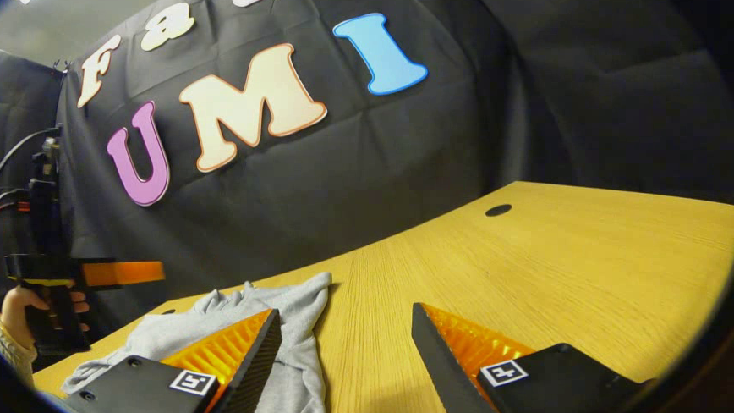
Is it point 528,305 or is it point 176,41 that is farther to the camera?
point 176,41

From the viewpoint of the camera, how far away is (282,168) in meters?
0.655

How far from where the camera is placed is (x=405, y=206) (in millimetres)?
681

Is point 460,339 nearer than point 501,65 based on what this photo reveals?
Yes

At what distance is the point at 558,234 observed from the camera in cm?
31.4

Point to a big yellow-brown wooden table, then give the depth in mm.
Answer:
(562, 261), 252 mm

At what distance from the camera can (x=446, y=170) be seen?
2.209 feet

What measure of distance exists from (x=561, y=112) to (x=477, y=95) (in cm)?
28.8

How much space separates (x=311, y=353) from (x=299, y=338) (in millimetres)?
28

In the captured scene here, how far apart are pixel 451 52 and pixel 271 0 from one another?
0.620 m

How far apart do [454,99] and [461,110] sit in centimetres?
3.8

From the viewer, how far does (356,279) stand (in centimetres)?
46.2

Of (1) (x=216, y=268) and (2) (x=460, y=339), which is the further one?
(1) (x=216, y=268)

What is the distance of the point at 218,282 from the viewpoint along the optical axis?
2.266ft

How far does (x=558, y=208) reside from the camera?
1.285 feet

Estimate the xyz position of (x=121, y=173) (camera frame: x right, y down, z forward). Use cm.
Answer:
(-79.8, -10.9, 61.0)

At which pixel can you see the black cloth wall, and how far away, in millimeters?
(435, 134), 659 millimeters

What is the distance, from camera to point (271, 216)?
671 millimetres

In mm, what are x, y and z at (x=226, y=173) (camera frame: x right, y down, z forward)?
(-372, -97, 650)
